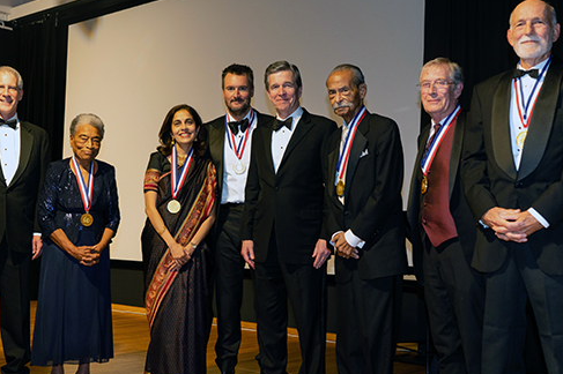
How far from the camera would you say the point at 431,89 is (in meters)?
2.81

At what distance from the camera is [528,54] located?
237 centimetres

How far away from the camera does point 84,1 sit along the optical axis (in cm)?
785

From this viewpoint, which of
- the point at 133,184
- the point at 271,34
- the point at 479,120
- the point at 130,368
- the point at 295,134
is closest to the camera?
the point at 479,120

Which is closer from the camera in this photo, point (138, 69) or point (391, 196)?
point (391, 196)

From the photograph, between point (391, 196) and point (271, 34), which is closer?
point (391, 196)

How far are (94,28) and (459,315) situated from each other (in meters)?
6.62

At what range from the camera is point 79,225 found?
10.8 feet

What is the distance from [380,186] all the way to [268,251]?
72 centimetres

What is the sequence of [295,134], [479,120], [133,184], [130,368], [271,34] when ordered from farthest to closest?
[133,184] > [271,34] > [130,368] > [295,134] > [479,120]

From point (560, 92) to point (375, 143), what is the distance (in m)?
0.82

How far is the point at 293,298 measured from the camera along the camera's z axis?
3.09 m

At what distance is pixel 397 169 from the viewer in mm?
2834

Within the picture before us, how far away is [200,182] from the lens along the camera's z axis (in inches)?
130

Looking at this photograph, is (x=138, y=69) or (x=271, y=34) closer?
(x=271, y=34)

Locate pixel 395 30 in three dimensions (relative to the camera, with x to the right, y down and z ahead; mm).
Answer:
(973, -1331, 5229)

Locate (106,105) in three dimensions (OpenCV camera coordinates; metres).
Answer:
(-2.18, -1.02, 7.66)

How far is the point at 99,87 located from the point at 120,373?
468 cm

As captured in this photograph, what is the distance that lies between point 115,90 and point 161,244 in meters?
4.78

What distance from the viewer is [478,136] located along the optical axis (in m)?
2.53

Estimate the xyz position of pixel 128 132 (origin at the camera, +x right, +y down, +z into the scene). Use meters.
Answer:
(-1.84, -0.66, 7.38)

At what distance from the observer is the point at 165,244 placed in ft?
10.6

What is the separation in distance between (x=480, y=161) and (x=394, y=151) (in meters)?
0.42
